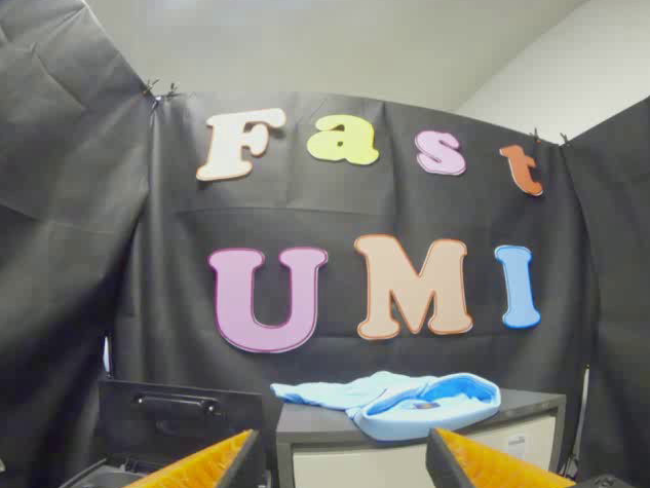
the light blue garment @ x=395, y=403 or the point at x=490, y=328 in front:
the light blue garment @ x=395, y=403
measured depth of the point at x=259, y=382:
71.1 cm
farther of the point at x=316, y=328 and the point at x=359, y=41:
the point at x=359, y=41
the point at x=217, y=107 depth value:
100.6 cm
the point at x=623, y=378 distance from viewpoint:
68.5 cm
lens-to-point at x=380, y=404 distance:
31.2 cm
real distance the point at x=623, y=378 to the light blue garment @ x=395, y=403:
100.6 cm
